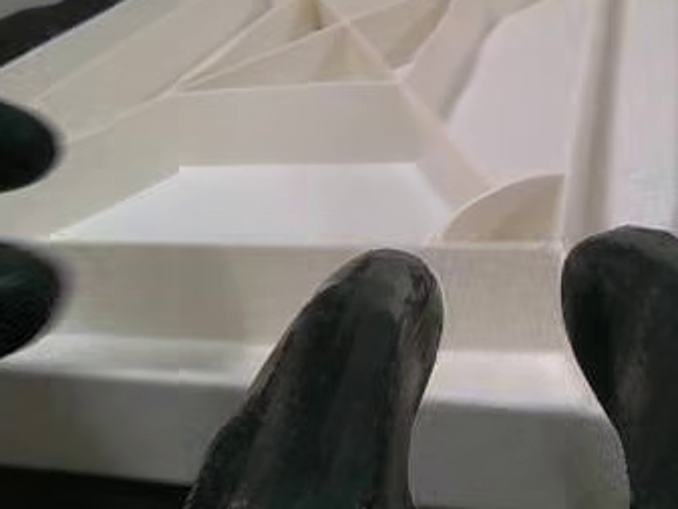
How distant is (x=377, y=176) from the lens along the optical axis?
28.4cm

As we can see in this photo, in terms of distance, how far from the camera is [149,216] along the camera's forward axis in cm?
29.2

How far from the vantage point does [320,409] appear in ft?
0.220

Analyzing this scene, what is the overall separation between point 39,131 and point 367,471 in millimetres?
134

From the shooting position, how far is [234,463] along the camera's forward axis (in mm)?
66

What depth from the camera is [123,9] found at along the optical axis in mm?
457

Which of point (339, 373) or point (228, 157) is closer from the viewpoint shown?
point (339, 373)

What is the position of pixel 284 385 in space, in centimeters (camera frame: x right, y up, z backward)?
(-0.4, -1.1, -7.1)

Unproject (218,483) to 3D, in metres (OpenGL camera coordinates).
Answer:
(-0.009, -0.018, -0.066)

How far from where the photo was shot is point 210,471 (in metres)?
0.067

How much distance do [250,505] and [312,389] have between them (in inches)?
0.43

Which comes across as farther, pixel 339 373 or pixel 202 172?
pixel 202 172

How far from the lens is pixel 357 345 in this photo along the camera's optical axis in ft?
0.241

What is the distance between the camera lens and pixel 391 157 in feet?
0.952

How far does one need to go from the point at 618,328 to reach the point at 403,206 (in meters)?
0.175

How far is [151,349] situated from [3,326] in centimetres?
5.4

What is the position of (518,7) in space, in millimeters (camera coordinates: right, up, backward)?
(93, 129, -408)

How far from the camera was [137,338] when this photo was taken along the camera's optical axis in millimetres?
182
